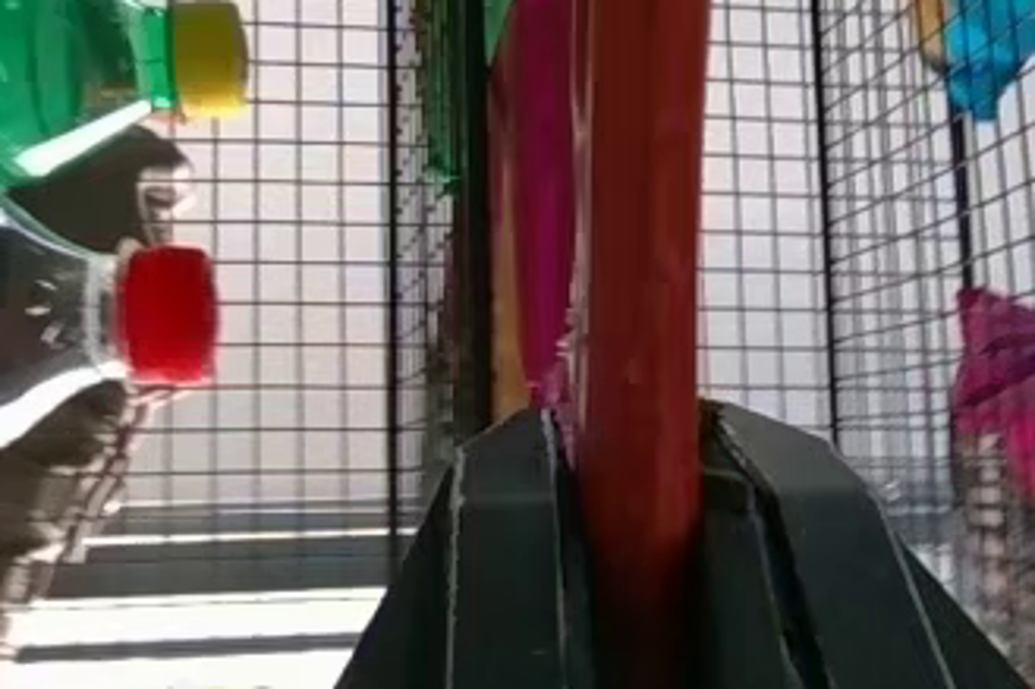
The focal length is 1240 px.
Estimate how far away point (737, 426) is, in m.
0.085
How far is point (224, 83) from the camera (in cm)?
31.9
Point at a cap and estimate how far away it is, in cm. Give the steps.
Position in the image: (165, 284)
Edges: (169, 246), (169, 385)
Apparent span = 385 - 246 = 139 px
Actual span: about 2.9 cm
Depth = focal length * actual span / apparent span = 1240 * 2.9 / 139 = 25.9 cm
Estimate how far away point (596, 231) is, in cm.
7.3
